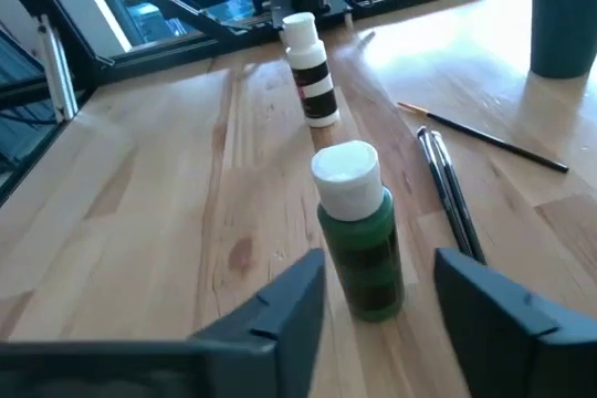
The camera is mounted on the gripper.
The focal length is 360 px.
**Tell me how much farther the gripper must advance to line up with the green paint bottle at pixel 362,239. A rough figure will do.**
4 cm

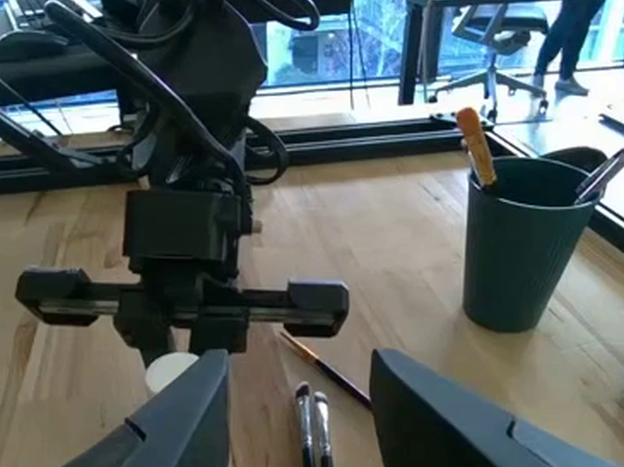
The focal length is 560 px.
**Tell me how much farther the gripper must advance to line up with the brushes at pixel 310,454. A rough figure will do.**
16 cm

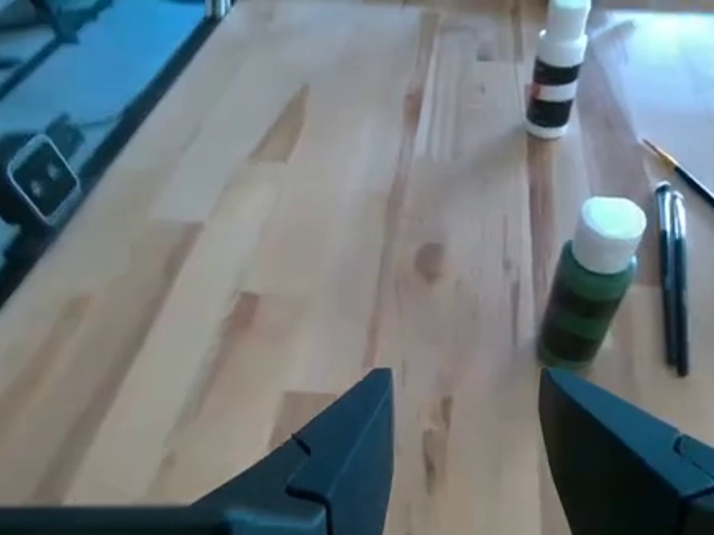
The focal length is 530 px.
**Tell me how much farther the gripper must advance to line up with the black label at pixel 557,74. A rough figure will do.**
31 cm

